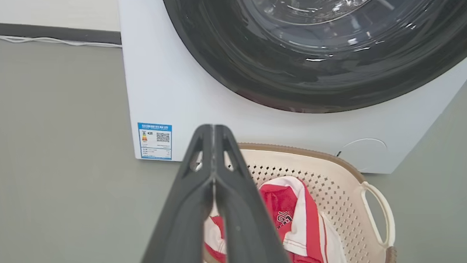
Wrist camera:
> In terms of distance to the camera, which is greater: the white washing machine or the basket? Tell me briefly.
The basket, by depth.
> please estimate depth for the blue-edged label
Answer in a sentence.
Its depth is about 0.571 metres.
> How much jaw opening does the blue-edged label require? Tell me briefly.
Just about 0.065 metres.
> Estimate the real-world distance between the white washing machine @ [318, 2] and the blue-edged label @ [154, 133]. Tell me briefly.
Approximately 0.381 metres.
